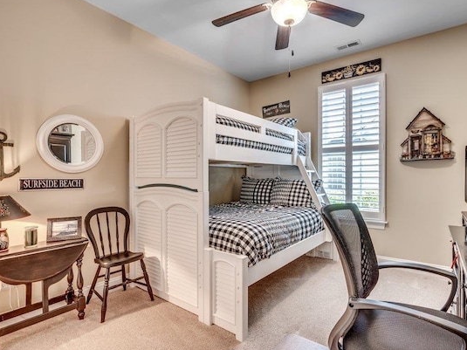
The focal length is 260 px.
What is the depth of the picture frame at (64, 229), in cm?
214.8
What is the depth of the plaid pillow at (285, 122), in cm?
349.4
